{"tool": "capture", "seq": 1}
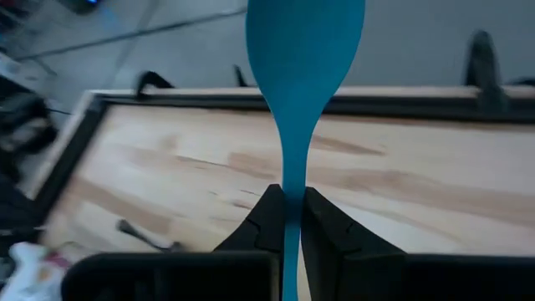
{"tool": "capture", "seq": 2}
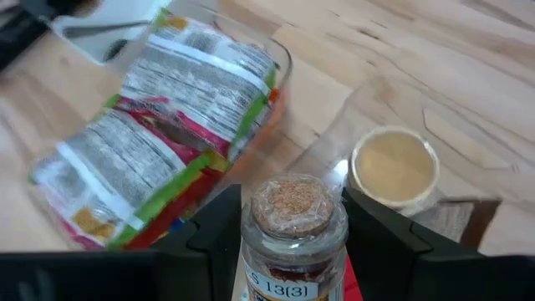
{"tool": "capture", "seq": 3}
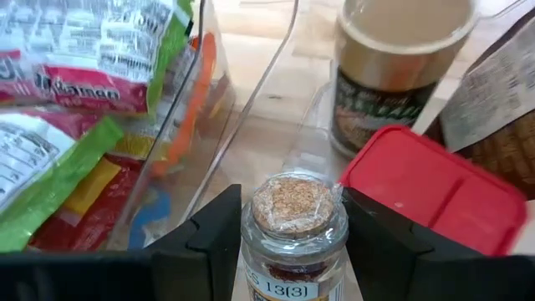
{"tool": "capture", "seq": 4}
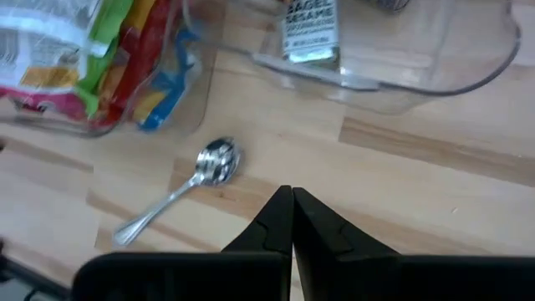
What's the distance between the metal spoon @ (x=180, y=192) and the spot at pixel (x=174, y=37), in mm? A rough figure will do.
146 millimetres.
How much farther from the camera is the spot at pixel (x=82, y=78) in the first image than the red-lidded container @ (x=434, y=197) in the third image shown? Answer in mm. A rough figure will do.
3190 millimetres.
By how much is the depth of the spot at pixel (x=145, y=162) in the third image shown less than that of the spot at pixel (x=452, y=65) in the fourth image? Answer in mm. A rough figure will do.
52 millimetres.
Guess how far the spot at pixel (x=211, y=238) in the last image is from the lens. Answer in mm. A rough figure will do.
265 millimetres.
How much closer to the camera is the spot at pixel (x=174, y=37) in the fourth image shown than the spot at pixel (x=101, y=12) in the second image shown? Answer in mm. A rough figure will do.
183 millimetres.
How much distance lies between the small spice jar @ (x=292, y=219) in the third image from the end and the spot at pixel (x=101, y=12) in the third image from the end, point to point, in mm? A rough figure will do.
470 millimetres.
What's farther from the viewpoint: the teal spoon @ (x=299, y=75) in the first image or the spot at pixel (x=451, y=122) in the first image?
The spot at pixel (x=451, y=122) in the first image.
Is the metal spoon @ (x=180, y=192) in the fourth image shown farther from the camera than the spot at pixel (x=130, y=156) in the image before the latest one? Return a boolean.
True
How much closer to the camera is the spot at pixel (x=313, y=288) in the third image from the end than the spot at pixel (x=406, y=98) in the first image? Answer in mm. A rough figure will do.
227 millimetres.
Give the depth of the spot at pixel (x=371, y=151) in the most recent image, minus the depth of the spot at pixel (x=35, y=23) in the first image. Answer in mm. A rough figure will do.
-4775 millimetres.
